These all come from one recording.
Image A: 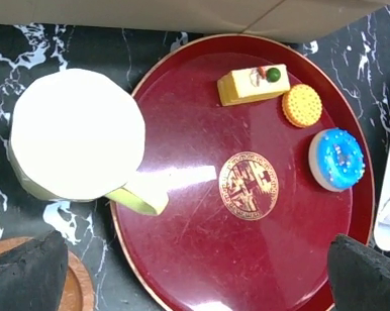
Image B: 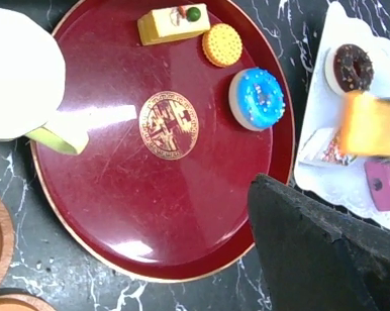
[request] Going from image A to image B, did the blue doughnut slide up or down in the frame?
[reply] up
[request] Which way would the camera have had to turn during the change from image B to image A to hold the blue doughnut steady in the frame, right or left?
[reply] right
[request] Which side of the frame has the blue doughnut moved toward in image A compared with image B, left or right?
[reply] right
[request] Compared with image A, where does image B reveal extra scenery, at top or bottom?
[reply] bottom
